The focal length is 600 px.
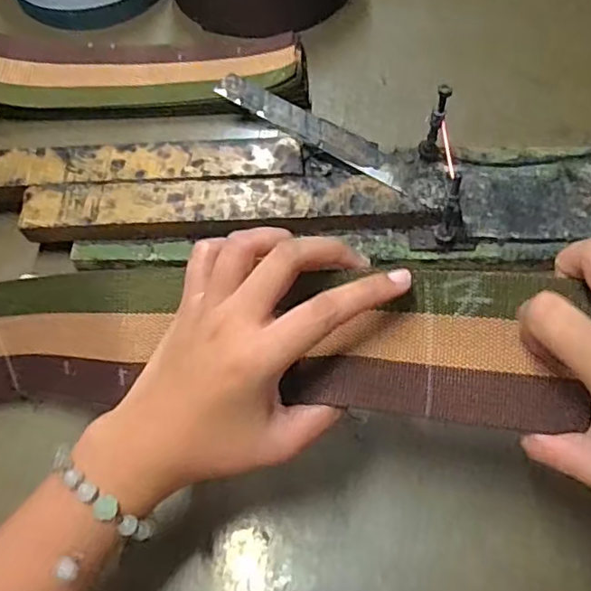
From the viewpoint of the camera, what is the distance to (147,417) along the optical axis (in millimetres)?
293

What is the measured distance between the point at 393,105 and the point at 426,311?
296 mm

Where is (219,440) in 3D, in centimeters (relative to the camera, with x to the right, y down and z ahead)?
(-3.3, 6.3, 28.3)

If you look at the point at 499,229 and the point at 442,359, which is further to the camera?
the point at 499,229

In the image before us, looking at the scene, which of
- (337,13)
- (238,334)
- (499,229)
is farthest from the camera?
(337,13)

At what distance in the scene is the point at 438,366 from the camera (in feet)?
0.985

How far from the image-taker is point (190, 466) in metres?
0.286

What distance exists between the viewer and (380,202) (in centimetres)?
44.2

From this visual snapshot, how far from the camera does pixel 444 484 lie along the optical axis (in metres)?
0.393

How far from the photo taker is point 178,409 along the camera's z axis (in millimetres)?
284

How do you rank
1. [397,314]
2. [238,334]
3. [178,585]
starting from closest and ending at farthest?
[238,334]
[397,314]
[178,585]

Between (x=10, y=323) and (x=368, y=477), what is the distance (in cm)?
24.6

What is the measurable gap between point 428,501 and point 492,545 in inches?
1.72

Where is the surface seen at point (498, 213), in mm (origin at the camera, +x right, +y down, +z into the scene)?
(161, -65, 461)

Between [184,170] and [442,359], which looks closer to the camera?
[442,359]

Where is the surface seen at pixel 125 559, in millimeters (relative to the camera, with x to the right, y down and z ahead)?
(-100, 155, 391)

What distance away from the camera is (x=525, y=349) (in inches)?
11.37

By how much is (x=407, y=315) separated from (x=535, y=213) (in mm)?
216

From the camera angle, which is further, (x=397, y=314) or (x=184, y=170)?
(x=184, y=170)

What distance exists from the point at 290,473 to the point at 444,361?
15.7cm

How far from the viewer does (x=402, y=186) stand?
44.4 cm

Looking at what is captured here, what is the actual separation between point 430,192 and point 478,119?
0.401 ft

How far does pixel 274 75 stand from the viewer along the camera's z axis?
51.4cm
